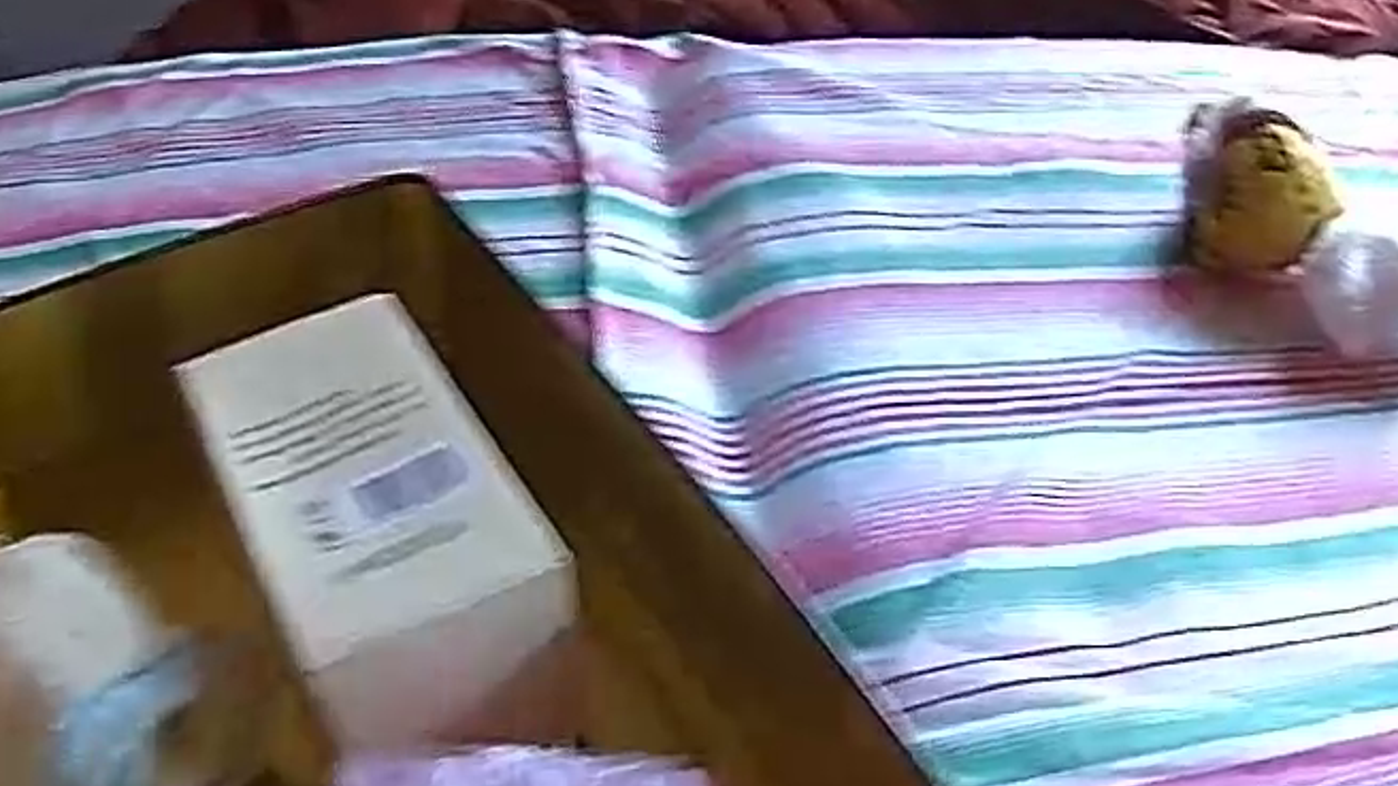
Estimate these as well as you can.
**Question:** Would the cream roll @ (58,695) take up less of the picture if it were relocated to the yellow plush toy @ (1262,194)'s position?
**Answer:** yes

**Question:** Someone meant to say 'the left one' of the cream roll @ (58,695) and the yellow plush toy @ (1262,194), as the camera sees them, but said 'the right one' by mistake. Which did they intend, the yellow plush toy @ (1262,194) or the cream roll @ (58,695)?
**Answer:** the cream roll

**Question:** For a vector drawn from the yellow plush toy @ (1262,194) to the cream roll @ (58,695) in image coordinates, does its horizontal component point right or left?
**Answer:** left

